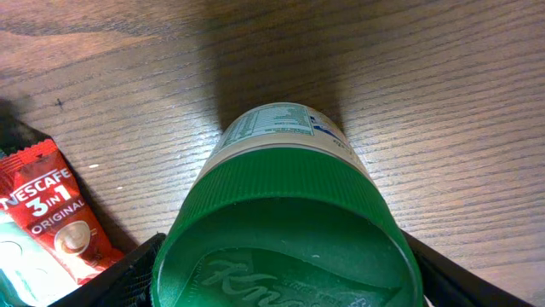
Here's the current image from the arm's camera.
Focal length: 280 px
- Which is closer to the camera if you compare the red Nescafe stick at (51, 217) and the lid at (285, 230)?
- the lid
- Please compute the straight-line distance between the red Nescafe stick at (51, 217) and the lid at (285, 230). Measure in m.
- 0.133m
- How distant is the spot at (30, 60) from the spot at (65, 41) (m)?
- 0.021m
